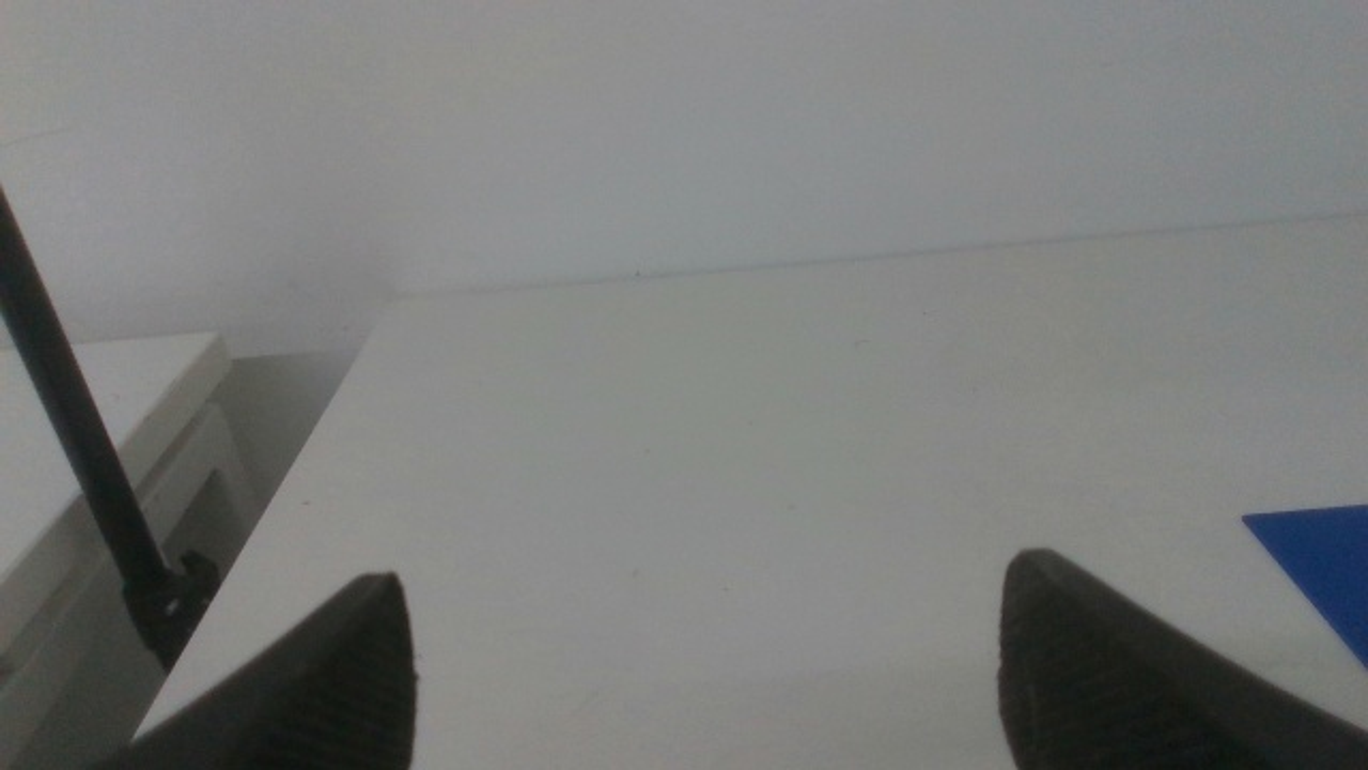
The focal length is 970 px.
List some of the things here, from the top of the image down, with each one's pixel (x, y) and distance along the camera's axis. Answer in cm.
- black metal pole: [165, 606]; 43.8 cm
- white cabinet: [75, 676]; 45.4 cm

